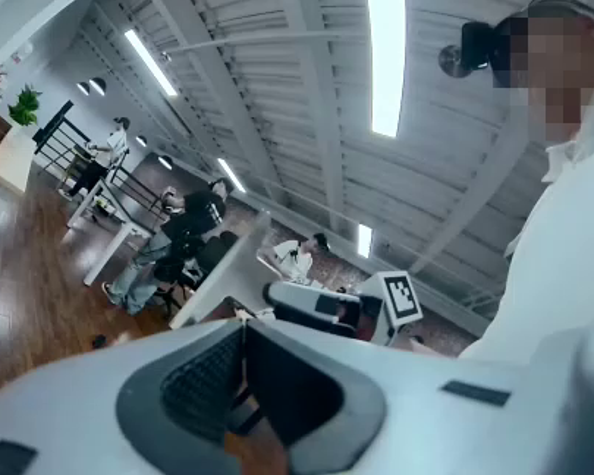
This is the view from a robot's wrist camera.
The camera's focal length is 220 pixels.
The camera is separated from pixel <210, 18> by 1.65 meters.
From the camera's viewpoint, the closer of pixel <377, 41> and pixel <367, 296> is pixel <367, 296>.
As far as I can tell, pixel <360, 310> is 0.26 meters from the camera.
As far as I can tell, pixel <187, 222> is 1.64 meters from the camera.
Pixel <115, 229> has a depth from the camera of 2.99 meters.
The distance between the lens and pixel <160, 78> is 2.22 meters.
